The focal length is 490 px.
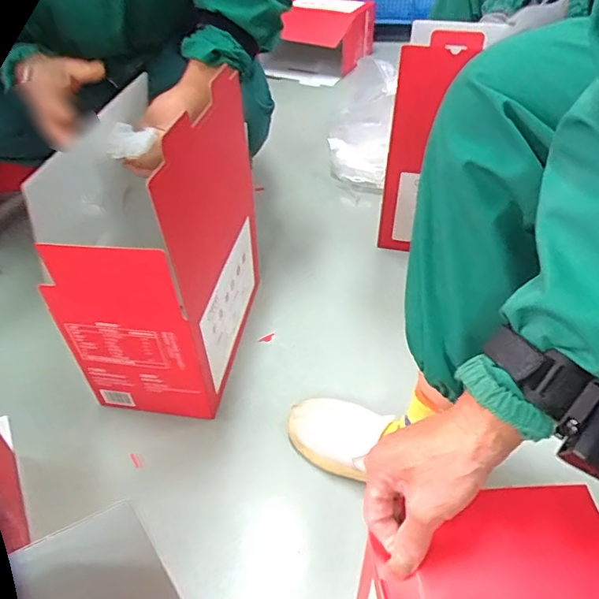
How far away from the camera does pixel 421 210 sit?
42.8cm

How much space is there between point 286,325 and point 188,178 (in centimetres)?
35.5

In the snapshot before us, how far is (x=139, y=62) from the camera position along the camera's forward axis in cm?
89.5

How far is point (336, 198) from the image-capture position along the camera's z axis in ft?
3.805

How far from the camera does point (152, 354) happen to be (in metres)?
0.608

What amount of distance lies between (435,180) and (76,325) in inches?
17.36

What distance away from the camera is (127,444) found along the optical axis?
0.664 meters

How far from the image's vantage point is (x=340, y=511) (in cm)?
59.1

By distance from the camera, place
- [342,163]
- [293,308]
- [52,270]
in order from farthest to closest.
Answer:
1. [342,163]
2. [293,308]
3. [52,270]

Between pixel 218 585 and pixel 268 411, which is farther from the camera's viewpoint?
pixel 268 411

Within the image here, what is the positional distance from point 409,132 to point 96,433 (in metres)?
0.678

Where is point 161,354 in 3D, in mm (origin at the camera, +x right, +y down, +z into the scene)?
(-170, 67, 605)

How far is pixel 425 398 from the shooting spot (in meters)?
0.518

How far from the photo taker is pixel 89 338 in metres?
0.604

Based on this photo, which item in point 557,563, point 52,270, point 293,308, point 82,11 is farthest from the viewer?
point 293,308

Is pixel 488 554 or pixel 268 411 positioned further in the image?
pixel 268 411

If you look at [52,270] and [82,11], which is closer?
[52,270]

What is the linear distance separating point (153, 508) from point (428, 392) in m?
0.367

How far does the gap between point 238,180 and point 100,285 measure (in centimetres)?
27.6

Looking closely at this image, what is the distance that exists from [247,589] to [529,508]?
33.0 centimetres

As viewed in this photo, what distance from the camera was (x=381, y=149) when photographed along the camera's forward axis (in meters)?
1.148

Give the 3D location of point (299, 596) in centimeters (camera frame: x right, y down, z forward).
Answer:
(0.0, 31.7, 52.6)

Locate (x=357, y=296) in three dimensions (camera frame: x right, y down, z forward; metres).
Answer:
(0.113, -0.005, 0.957)
